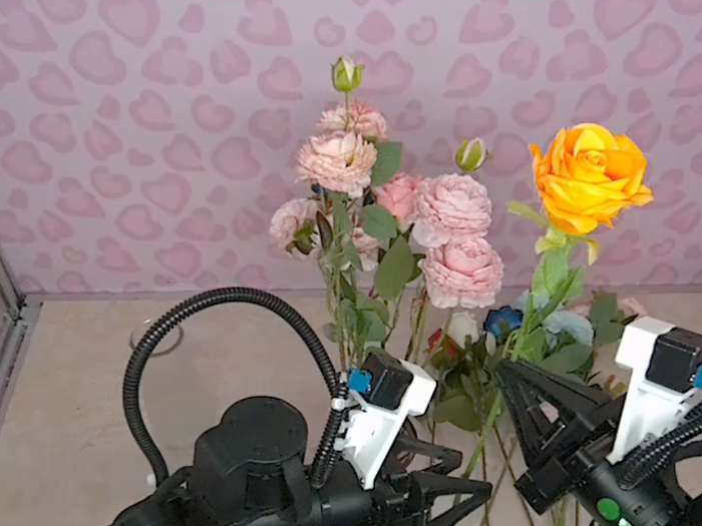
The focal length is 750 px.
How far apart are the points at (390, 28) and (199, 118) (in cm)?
28.5
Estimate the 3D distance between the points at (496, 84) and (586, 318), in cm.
36.3
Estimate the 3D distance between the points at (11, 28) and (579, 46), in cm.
71.5
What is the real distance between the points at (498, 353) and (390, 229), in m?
0.44
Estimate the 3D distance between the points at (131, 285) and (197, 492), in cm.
82.3
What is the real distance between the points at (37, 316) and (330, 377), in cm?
84.6
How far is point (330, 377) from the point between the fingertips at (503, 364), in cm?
13.5
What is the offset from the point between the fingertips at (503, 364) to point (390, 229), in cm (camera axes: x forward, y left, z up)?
17.0, 7.1, 12.9
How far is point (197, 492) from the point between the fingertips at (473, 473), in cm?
22.6
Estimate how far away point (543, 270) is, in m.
0.50
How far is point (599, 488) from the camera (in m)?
0.50
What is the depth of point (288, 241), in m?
0.83
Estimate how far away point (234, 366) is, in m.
1.15
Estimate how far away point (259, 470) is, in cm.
46.5
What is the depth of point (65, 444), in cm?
105.7
